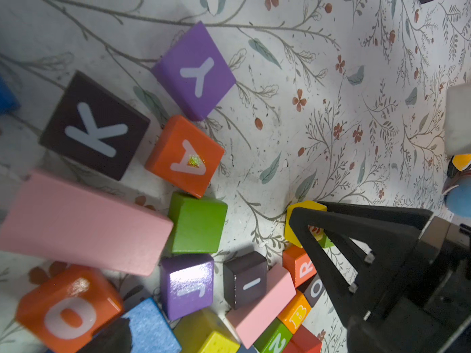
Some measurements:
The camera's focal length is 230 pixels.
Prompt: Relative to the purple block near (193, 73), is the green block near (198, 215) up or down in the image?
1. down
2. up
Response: 1. down

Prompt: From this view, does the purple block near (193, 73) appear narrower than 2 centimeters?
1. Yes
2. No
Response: 2. No

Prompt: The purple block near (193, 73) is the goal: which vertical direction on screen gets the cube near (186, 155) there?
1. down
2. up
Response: 2. up

